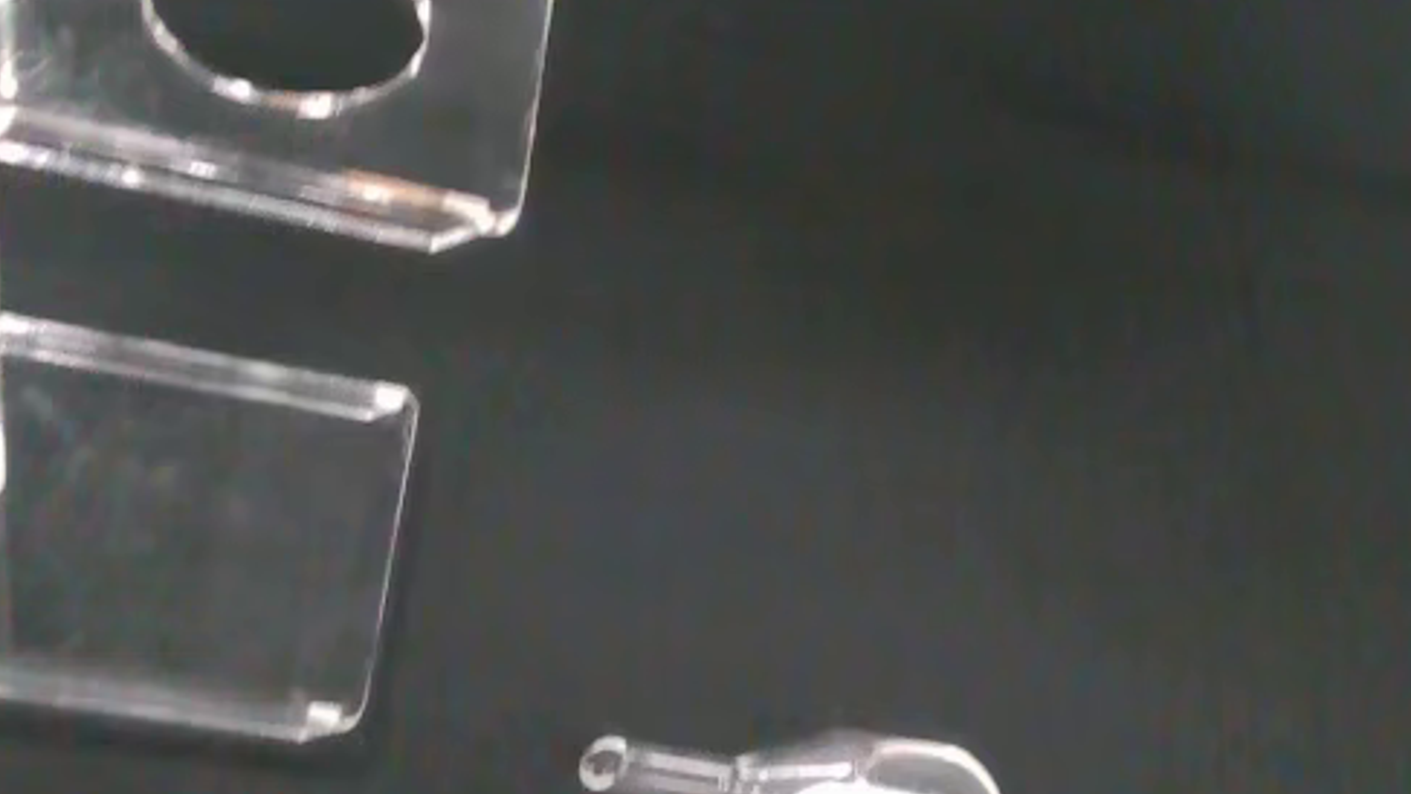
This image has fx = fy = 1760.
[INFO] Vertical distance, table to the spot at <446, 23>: 0.187 m
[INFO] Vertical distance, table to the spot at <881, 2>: 0.000 m
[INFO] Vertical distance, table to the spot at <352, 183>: 0.184 m
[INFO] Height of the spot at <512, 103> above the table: 0.186 m
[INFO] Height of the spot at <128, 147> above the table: 0.182 m
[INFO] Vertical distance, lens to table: 0.406 m
